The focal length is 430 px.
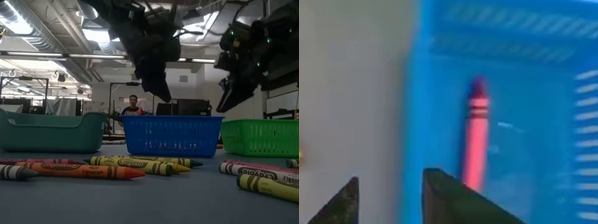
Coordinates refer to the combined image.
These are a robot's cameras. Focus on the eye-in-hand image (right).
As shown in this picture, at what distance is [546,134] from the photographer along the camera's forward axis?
9.49 inches

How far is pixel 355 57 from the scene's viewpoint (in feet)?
0.695

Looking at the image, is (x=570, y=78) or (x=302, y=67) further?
(x=570, y=78)

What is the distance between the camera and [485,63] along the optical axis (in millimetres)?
234

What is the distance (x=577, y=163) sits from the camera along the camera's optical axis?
0.782 ft

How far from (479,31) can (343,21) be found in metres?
0.066

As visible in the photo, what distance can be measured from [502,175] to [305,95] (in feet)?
0.346

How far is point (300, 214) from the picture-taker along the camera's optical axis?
188 millimetres

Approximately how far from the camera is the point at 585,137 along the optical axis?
0.774ft

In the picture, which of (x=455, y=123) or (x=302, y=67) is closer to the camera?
(x=302, y=67)

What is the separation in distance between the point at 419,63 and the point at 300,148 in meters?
0.074

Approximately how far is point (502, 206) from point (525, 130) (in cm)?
4.1

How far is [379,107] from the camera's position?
21.2 centimetres

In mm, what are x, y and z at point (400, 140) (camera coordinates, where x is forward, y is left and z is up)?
(213, 24, -14)

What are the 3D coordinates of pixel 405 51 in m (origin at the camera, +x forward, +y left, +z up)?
(0.222, 0.023, 0.031)

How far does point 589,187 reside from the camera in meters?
0.230
